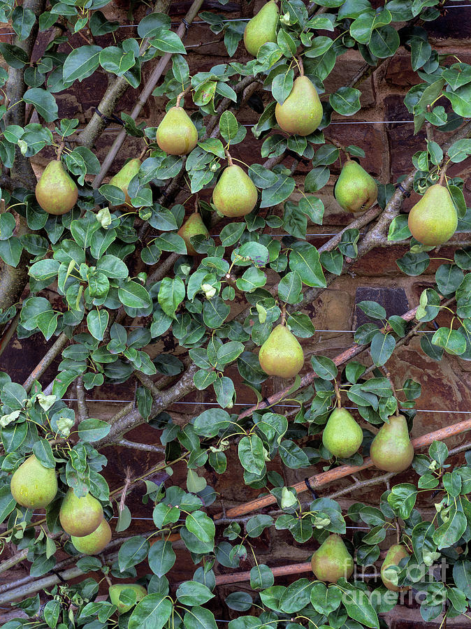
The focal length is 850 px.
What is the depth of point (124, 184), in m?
1.364
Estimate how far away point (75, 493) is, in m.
1.228
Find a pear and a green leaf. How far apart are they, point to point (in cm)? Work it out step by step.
Pear: at (433, 217), depth ≈ 120.9 cm
Green leaf: at (81, 63), depth ≈ 130.9 cm
Gap in the image plane ≈ 57.3 cm
Depth gap = 130.9 - 120.9 = 10.0 cm
Straight-line distance = sqrt(gap in the image plane^2 + depth gap^2) = sqrt(57.3^2 + 10.0^2) = 58.2 cm
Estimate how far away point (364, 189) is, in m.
1.340
